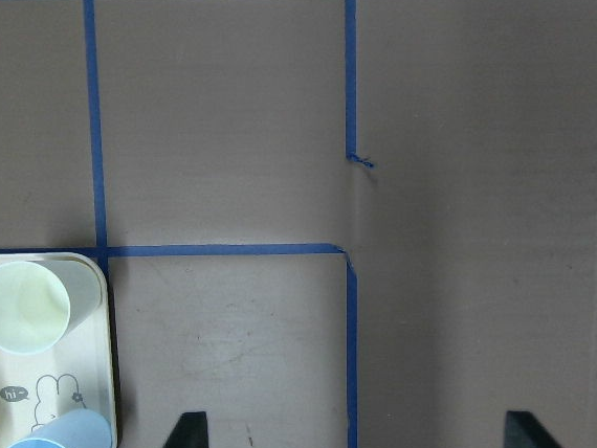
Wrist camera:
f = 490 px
Query: how far sideways is the tray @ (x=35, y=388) from the tool tip
Measure in m. Digits only. Count right as positive.
Result: -0.302
Query: How far is the tray beyond where the jaws currently end, along the gripper axis? Measure in m. Digits only.
Result: 0.309
